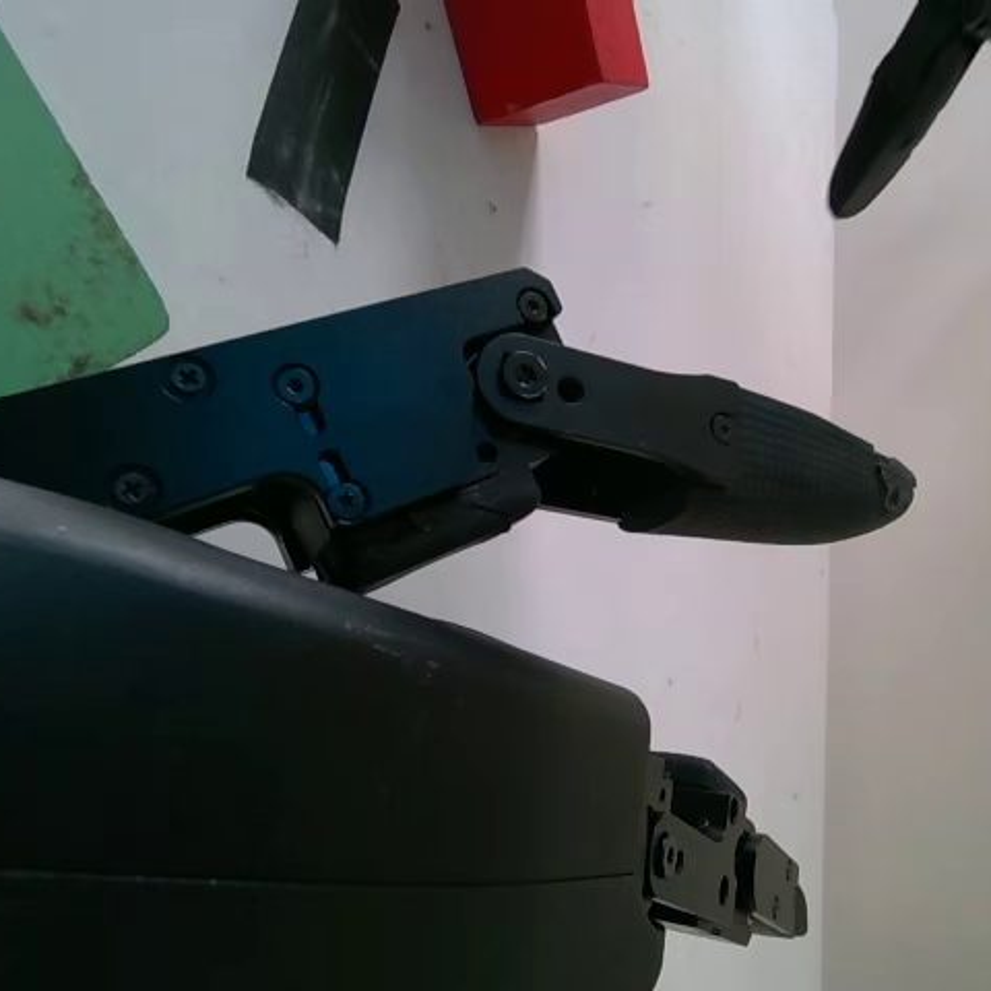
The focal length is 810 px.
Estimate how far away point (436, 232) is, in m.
0.24
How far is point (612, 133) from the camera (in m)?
0.35
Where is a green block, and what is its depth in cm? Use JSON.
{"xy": [9, 205], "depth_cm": 9.5}
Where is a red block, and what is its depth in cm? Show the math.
Location: (539, 52)
Opposite edges: (461, 62), (645, 62)
Span in the image = 645 - 461 = 184 px
Physical span ≈ 5.8 cm
Distance = focal length × physical span / span in the image = 810 × 5.8 / 184 = 25.5 cm
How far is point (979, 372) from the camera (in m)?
0.89
